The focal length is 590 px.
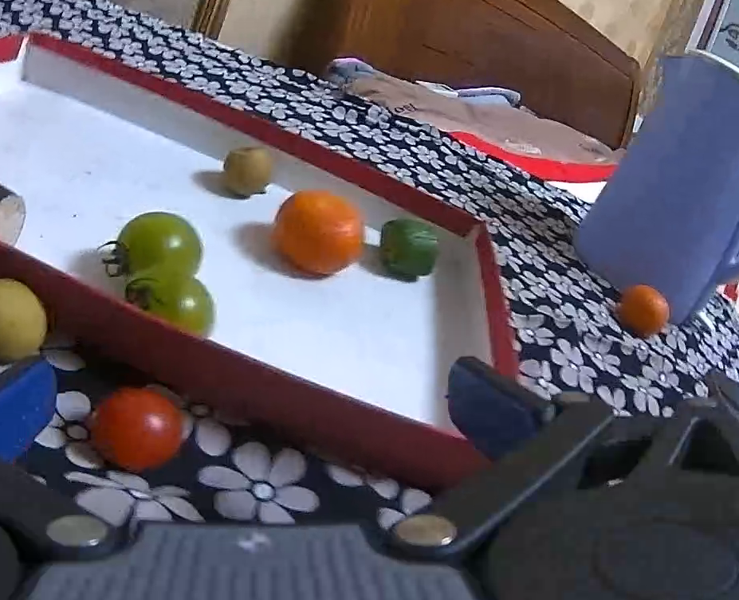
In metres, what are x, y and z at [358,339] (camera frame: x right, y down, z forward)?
(-0.005, 0.018, 0.271)

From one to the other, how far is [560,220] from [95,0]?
59.2 centimetres

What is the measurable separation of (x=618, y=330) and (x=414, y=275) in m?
0.20

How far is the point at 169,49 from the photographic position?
51.8cm

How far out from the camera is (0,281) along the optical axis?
0.16 meters

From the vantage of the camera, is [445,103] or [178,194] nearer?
[178,194]

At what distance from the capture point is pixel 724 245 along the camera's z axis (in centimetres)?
48.6

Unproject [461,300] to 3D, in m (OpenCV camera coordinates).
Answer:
(0.052, 0.001, 0.329)

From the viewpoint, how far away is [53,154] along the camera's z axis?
0.902 ft

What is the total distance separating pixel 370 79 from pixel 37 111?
0.95 m

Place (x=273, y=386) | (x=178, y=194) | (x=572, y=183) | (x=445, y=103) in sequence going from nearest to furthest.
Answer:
(x=273, y=386), (x=178, y=194), (x=445, y=103), (x=572, y=183)

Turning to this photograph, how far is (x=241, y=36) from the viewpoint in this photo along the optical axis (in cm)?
116.5

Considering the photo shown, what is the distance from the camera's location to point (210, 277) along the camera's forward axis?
0.26m

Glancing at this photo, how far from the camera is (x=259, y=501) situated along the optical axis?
0.596ft

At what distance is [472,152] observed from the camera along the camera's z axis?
2.181ft

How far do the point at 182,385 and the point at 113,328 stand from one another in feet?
0.10

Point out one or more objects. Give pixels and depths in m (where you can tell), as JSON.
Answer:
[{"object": "small olive-yellow fruit", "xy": [248, 171], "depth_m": 0.312}, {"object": "round yellow fruit", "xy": [5, 319], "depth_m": 0.160}, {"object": "white floor", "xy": [350, 389]}, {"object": "small green fruit", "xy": [410, 248], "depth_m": 0.318}, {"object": "glossy red tomato", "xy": [138, 426], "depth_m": 0.158}, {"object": "blue plastic jug", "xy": [701, 197], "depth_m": 0.472}]

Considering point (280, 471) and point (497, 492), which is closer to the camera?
point (497, 492)
